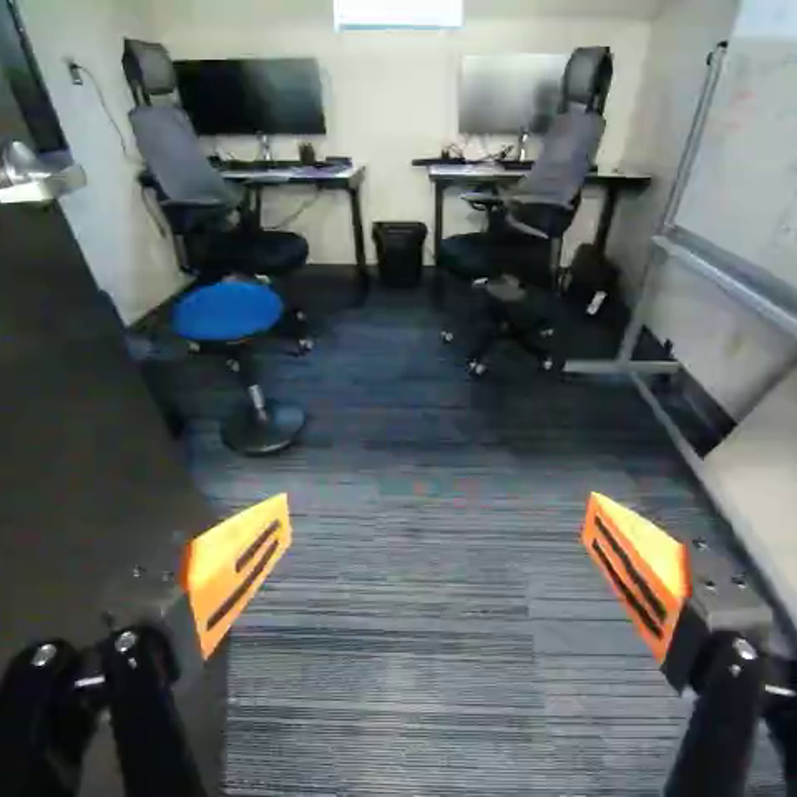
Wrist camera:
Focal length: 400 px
Looking at the dark flat door and the bin, the camera sits closer to the dark flat door.
The estimated width of the bin is 0.31m.
